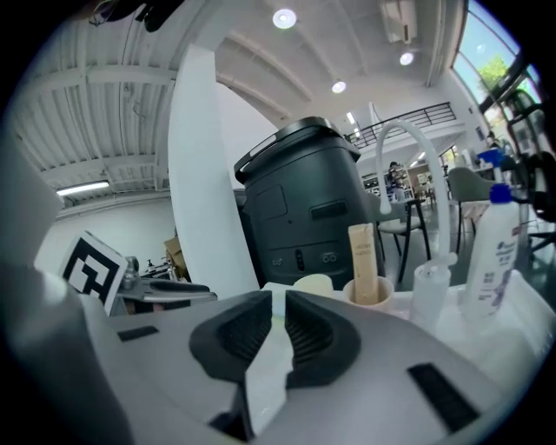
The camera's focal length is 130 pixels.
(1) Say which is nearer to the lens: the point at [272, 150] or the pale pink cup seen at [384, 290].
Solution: the pale pink cup seen at [384, 290]
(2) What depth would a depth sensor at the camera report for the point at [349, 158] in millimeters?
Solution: 411 mm
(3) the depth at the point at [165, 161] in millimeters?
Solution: 1757 mm
